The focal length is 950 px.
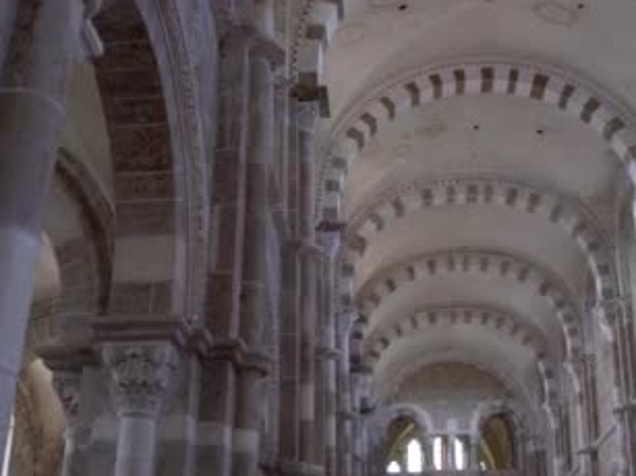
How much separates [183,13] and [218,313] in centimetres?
255

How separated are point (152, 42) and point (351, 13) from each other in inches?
385

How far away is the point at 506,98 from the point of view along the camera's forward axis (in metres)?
20.1

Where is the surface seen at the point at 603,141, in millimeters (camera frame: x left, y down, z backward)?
(-6036, -2036, -19816)

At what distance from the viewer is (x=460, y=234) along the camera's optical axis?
86.7 feet

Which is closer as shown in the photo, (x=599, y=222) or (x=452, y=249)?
(x=599, y=222)

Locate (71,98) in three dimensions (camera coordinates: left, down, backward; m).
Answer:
(2.68, -1.52, -10.64)

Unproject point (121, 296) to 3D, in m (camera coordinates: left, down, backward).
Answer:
(1.52, 0.46, -7.49)

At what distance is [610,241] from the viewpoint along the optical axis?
71.3ft

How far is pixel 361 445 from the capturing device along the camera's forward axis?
28524 mm

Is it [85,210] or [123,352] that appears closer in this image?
[123,352]

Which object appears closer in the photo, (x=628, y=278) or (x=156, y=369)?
(x=156, y=369)

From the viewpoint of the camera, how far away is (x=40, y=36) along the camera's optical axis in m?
4.50

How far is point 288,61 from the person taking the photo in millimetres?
13841

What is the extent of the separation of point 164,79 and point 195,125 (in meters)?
0.74

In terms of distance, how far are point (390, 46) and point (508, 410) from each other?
20422 millimetres

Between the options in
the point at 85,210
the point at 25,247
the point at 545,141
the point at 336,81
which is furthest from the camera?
the point at 545,141

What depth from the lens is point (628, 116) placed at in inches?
707

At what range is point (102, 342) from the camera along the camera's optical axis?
24.2 ft

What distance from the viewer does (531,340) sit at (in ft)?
98.4

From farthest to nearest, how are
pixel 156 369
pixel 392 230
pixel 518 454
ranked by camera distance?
pixel 518 454, pixel 392 230, pixel 156 369

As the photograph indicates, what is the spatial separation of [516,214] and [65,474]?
17349 millimetres

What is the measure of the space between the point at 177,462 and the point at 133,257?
5.43ft
